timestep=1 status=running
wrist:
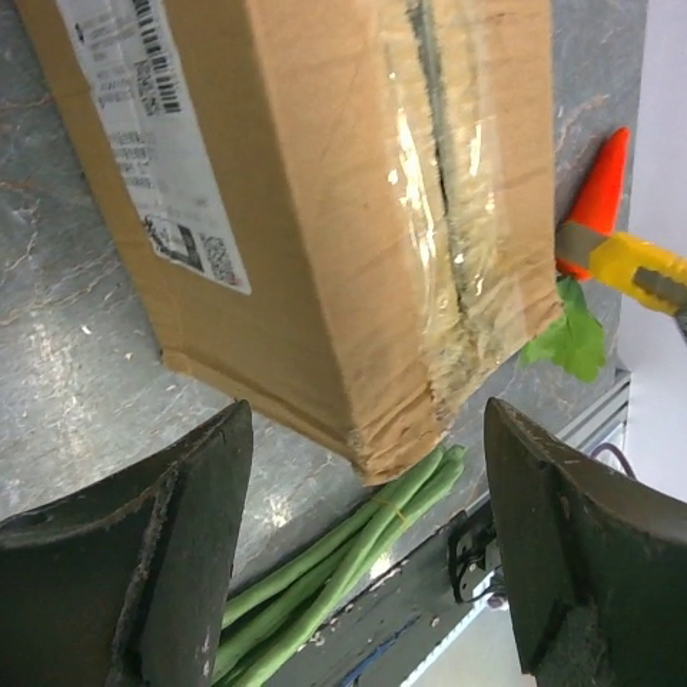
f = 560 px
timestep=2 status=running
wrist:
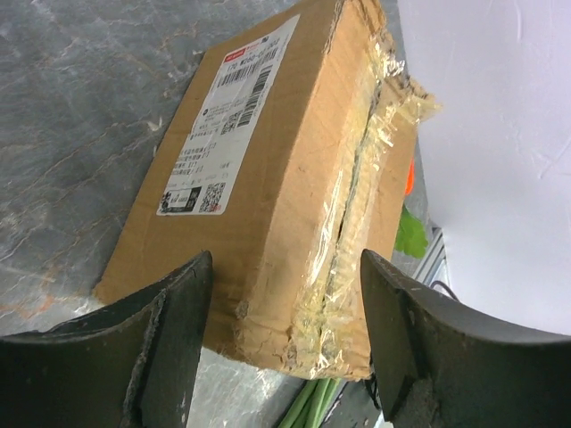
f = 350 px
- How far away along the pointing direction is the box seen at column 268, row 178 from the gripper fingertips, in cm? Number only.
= 3.0
